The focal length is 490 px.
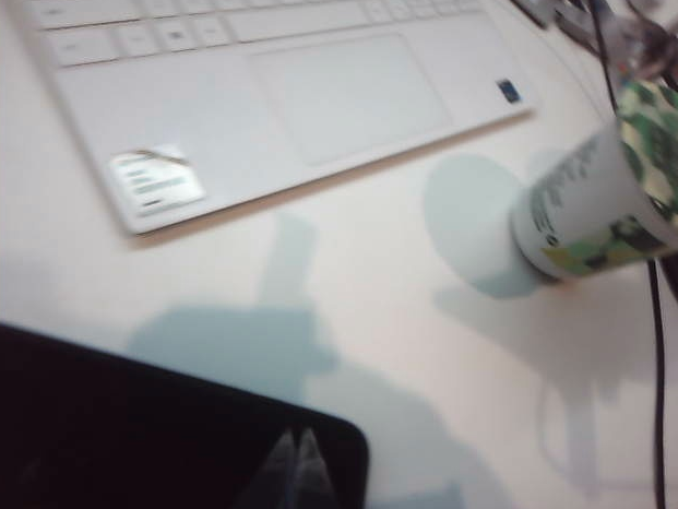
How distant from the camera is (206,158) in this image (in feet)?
0.755

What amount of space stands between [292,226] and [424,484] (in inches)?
5.31

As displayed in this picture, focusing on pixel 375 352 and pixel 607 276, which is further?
pixel 607 276

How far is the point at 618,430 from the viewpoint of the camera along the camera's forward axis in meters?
0.287

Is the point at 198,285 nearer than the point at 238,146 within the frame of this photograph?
Yes

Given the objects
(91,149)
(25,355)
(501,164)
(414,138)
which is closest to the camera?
(25,355)

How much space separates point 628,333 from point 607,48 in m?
0.247

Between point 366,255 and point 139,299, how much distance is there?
11.1cm

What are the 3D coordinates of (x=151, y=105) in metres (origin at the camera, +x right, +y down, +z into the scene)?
(-0.085, -0.068, 0.228)

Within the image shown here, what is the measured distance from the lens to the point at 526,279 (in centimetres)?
29.8

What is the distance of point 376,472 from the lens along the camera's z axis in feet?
0.715

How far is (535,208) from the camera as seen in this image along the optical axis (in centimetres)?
28.2

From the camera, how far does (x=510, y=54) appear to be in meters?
0.359

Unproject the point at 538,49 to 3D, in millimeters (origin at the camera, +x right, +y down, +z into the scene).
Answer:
(156, -160, 389)

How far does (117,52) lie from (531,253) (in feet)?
0.794

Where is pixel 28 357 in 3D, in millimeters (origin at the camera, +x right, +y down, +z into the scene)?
(-106, 35, 172)

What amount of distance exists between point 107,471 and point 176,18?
208mm

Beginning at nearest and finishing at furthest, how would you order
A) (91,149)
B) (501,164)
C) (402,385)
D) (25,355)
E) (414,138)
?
(25,355)
(91,149)
(402,385)
(414,138)
(501,164)

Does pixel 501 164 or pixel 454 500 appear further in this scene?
pixel 501 164

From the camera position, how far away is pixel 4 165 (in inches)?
7.86

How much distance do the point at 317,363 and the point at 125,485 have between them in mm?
88

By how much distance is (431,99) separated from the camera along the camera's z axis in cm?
30.8

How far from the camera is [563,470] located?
0.857ft
